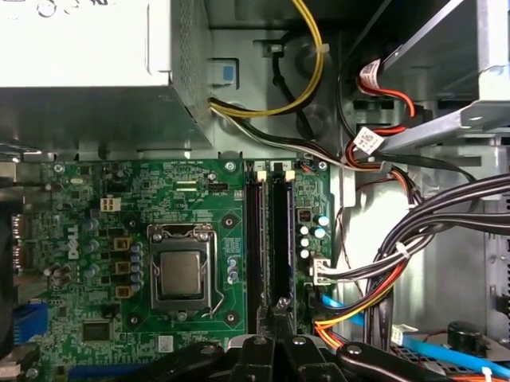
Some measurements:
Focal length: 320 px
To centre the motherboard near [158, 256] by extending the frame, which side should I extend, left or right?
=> left
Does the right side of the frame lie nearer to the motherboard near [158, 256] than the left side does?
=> no
